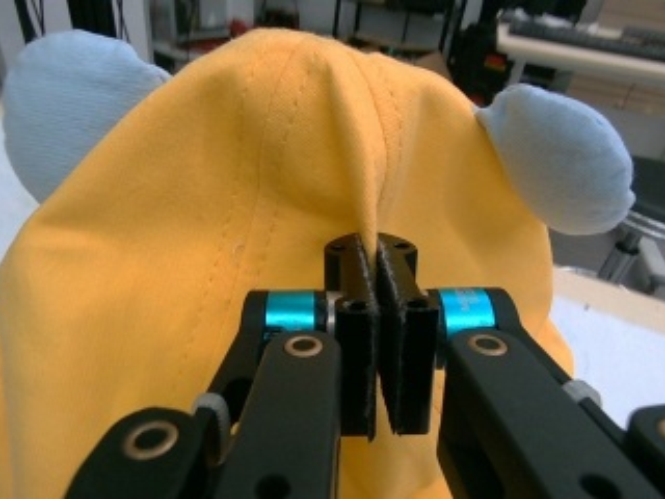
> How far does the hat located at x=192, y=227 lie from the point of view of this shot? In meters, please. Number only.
0.137
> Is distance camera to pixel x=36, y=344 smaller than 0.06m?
Nope.
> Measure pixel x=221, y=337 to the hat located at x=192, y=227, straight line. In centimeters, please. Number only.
3.5
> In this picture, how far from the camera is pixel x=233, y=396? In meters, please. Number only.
0.070
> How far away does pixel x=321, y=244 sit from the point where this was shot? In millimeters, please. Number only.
140
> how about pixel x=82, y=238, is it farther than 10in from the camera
Nope.
